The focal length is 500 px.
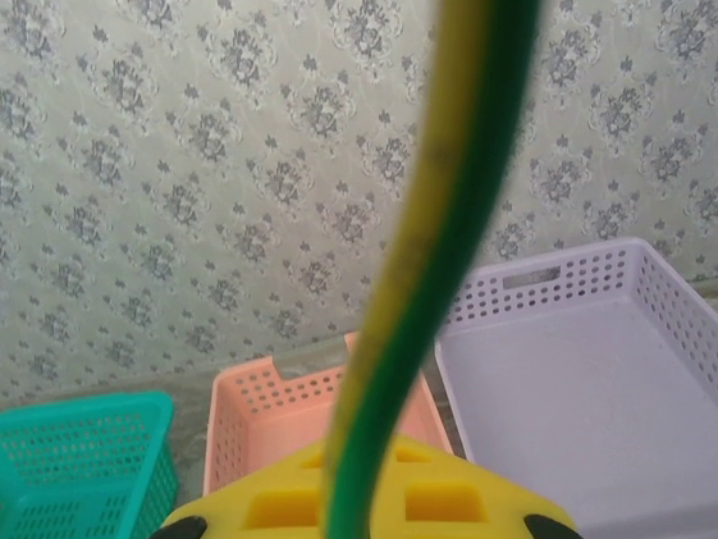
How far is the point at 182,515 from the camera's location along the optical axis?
0.214 ft

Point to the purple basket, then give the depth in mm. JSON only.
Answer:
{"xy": [586, 374], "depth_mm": 525}

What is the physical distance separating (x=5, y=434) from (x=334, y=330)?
0.380m

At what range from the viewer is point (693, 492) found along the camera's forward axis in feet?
1.357

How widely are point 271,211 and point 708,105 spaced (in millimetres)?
458

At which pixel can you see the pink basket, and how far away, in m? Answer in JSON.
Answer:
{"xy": [260, 412], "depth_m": 0.558}

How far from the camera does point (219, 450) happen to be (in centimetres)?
47.5

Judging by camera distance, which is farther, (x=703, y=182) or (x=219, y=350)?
(x=219, y=350)

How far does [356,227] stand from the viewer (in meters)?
0.564

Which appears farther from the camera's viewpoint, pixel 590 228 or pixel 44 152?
pixel 590 228

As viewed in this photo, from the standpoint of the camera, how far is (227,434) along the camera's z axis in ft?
1.640

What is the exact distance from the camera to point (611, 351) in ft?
1.779

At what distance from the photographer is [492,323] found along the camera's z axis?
60.3cm

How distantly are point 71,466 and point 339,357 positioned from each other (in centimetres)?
31.7

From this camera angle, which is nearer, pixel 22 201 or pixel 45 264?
pixel 22 201

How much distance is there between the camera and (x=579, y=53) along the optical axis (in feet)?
1.513

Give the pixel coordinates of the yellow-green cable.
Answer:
(433, 259)

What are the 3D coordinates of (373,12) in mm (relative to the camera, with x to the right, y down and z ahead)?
(12, -224, 435)

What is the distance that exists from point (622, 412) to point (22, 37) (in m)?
0.654

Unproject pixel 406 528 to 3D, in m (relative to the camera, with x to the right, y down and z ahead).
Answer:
(0.006, 0.032, 0.061)

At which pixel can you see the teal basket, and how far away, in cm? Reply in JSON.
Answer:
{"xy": [49, 476], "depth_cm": 54.7}
